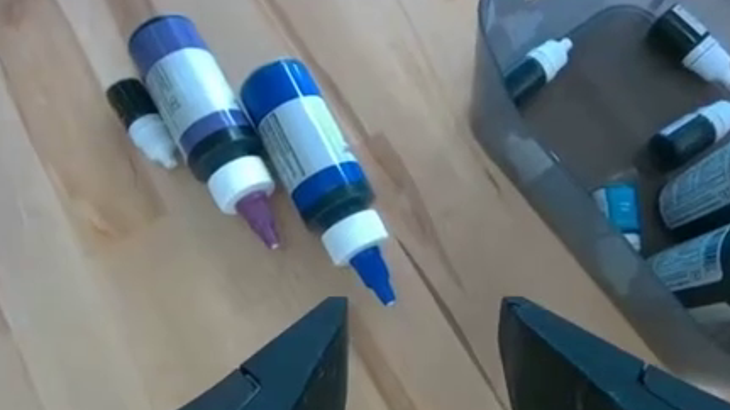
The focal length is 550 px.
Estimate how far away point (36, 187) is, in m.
0.271
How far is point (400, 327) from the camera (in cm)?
25.6
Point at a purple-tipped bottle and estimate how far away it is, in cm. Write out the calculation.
Position in the image: (210, 127)
Edges: (151, 18), (275, 246)
Apparent size = sqrt((275 - 151)^2 + (246 - 18)^2) = 260 px
Physical size ≈ 12.2 cm
Distance from the camera = focal length * physical size / apparent size = 550 * 12.2 / 260 = 25.8 cm
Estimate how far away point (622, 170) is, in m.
0.273
